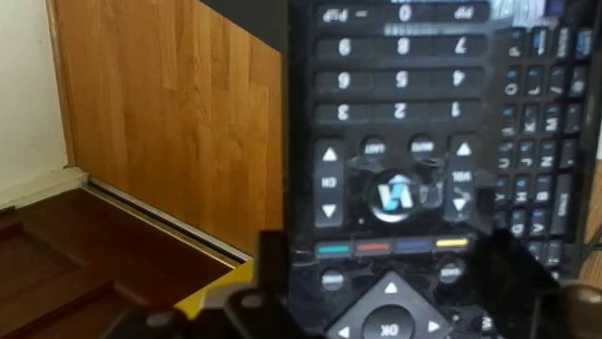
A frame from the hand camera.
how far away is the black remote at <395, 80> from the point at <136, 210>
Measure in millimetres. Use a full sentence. The vector from the point at <136, 210> to the black remote at <395, 80> has a length of 1770 millimeters.
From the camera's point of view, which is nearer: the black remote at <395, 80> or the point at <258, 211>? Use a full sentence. Between the point at <258, 211> and the black remote at <395, 80>, the nearer to the camera turns out to be the black remote at <395, 80>.
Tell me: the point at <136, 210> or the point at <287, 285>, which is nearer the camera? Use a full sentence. Of the point at <136, 210> and the point at <287, 285>, the lower depth value goes to the point at <287, 285>.
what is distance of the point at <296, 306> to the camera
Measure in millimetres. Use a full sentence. The estimated depth of the point at <296, 306> from the camera is 158 millimeters.
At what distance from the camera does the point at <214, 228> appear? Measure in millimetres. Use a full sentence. The point at <214, 228> sits 1600 millimeters from the camera.
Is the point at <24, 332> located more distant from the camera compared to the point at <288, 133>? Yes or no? Yes.
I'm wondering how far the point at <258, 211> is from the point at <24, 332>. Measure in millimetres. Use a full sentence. Measured in 3D, the distance from the point at <24, 332> to the point at <258, 211> is 607 millimeters.
